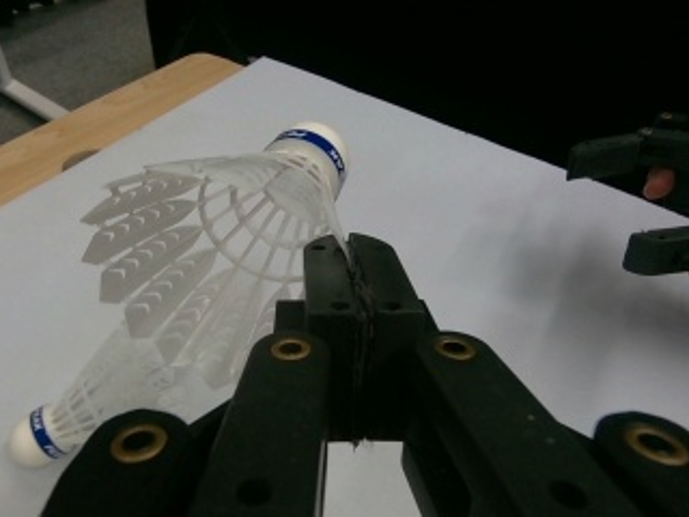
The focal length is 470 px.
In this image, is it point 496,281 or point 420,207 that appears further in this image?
point 420,207

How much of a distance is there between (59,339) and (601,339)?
0.352m

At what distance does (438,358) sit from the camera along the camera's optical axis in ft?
0.238

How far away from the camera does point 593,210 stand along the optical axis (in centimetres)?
43.6

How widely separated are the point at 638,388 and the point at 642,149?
0.489 ft

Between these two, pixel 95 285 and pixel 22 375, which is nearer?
pixel 22 375

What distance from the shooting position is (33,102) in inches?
54.70

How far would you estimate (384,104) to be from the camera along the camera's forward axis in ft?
1.672

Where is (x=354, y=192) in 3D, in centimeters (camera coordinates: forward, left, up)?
(40.0, -0.7, 5.6)

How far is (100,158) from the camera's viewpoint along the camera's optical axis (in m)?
0.381

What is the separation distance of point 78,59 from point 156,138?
1677 millimetres

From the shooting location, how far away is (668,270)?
24.6 centimetres

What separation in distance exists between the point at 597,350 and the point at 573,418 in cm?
6.2

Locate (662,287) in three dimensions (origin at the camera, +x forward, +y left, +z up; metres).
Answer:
(0.381, -0.242, -0.022)

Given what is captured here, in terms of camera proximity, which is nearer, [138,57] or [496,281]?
[496,281]

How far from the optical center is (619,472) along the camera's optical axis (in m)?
0.056

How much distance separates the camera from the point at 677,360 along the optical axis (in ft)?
1.093

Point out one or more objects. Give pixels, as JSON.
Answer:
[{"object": "held shuttlecock", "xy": [255, 203]}, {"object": "loose shuttlecock", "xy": [113, 365]}]
